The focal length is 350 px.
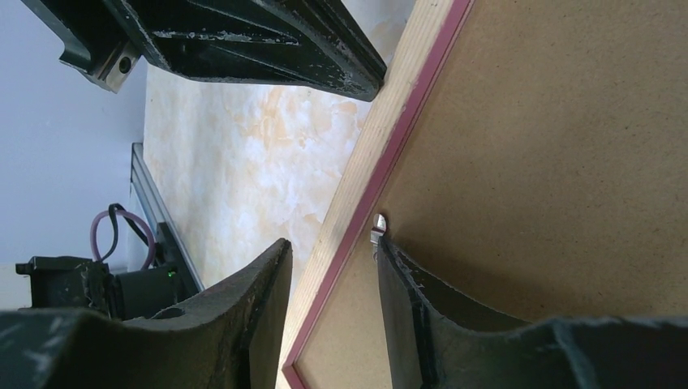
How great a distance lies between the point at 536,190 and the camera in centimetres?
10.3

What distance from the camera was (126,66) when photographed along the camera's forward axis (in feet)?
0.42

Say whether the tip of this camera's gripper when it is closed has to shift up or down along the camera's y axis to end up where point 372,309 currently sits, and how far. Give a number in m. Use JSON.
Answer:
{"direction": "down", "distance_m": 0.032}

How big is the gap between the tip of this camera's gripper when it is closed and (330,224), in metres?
0.02

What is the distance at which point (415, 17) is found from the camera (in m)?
0.12

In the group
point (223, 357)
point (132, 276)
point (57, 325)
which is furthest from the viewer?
point (132, 276)

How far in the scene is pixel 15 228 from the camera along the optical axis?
0.56 meters

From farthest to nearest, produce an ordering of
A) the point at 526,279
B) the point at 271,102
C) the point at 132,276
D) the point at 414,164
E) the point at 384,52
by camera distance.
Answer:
the point at 132,276
the point at 271,102
the point at 384,52
the point at 414,164
the point at 526,279

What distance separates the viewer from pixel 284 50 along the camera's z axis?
0.405ft

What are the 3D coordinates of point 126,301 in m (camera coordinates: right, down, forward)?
(-0.225, 0.108, 0.358)

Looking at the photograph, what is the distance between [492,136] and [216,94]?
0.26 meters

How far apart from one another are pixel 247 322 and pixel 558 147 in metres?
0.09

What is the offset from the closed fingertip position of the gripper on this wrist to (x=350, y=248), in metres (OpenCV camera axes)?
(0.007, 0.004, 0.018)

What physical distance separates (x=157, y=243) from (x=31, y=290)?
0.532 feet

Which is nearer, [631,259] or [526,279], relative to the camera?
[631,259]

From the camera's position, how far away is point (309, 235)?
21.3 centimetres

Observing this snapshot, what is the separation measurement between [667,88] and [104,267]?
45.3cm

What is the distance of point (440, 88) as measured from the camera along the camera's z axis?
12.6cm

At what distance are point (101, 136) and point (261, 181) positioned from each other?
1.515 feet

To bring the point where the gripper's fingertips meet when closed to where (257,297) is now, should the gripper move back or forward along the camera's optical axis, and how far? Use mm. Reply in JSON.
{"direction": "back", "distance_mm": 59}

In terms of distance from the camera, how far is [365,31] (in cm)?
16.5

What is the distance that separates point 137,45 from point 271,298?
10.3 centimetres

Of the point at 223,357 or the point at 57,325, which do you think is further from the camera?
the point at 223,357

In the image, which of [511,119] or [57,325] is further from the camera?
[511,119]

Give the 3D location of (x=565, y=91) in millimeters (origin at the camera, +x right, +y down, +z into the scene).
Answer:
(61, -29, 95)

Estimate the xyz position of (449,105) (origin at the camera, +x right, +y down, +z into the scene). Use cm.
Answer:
(3.7, -3.2, 12.3)

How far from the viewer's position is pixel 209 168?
333 millimetres
